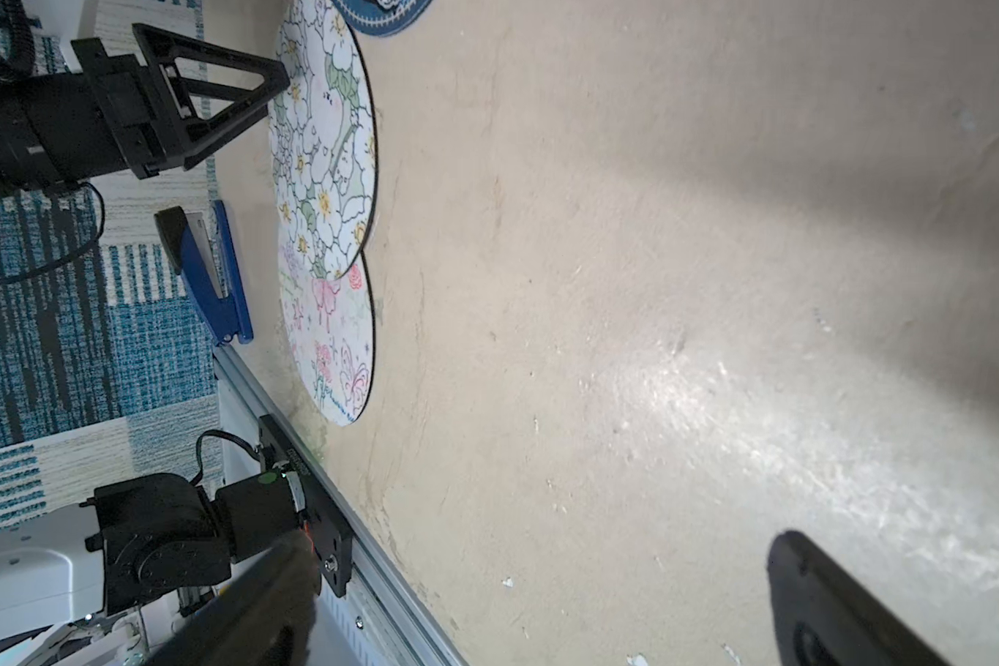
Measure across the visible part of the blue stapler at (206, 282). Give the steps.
Actual span ≈ 13.8 cm
Opposite edges: (189, 213), (222, 344)
Span in pixels = √((222 - 189)² + (344 - 213)²) = 135 px
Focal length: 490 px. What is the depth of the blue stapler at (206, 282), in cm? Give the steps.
Distance = focal length · actual span / span in pixels = 490 · 13.8 / 135 = 50.1 cm
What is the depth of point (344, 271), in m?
0.343
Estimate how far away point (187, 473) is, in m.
0.717
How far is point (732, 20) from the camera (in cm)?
14.0
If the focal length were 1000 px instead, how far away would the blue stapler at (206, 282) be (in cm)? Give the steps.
Distance = focal length · actual span / span in pixels = 1000 · 13.8 / 135 = 102.2 cm
